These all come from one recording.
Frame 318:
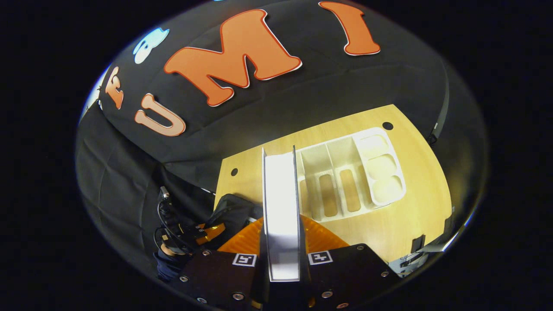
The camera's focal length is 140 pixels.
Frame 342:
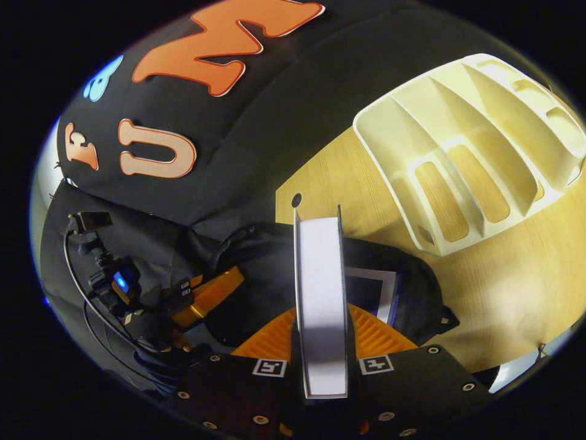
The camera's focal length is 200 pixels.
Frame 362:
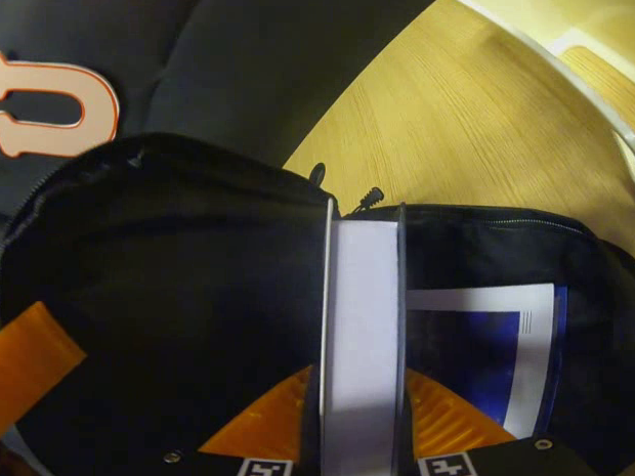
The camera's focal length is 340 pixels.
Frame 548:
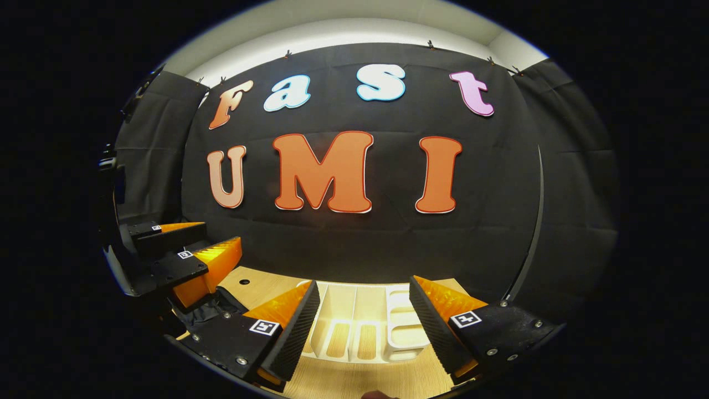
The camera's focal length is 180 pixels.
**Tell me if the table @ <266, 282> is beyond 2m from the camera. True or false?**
false

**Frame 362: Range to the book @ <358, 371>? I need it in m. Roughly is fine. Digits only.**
0.11

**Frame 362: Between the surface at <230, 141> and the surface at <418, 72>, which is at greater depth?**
surface at <230, 141>

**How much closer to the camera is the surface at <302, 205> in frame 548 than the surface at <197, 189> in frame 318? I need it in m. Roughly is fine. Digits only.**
0.41

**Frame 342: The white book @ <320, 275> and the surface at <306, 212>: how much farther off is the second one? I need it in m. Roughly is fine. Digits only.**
0.52

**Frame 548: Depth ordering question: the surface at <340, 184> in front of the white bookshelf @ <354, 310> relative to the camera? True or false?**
false

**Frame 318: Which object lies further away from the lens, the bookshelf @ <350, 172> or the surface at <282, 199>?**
bookshelf @ <350, 172>

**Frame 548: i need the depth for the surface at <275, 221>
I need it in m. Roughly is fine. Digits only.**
0.69

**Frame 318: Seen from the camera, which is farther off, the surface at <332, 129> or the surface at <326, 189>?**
surface at <332, 129>

